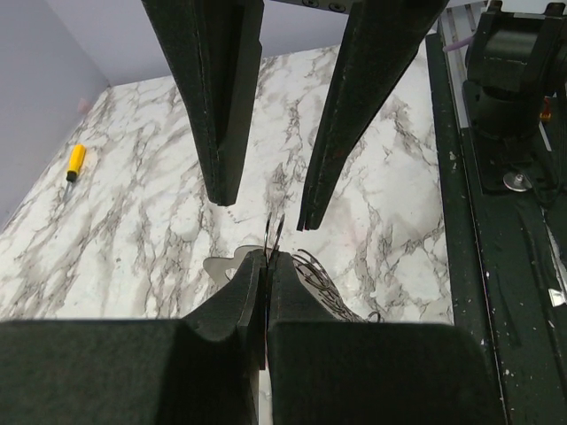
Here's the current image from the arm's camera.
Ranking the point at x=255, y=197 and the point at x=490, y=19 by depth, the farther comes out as the point at x=255, y=197.
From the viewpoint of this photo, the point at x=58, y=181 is 63.9 cm away.
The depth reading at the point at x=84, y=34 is 74.8 cm.
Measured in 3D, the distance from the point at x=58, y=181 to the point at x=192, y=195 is 31.4 cm.
